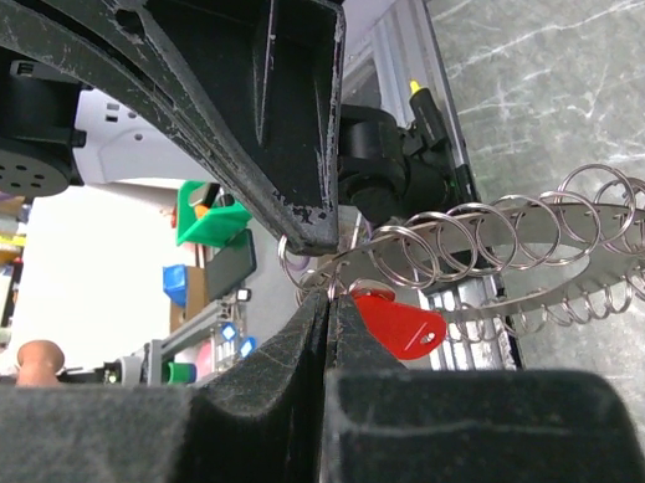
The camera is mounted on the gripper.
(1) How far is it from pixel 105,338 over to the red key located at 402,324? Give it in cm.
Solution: 256.8
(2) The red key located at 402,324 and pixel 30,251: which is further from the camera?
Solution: pixel 30,251
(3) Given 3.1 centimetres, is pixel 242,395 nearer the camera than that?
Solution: no
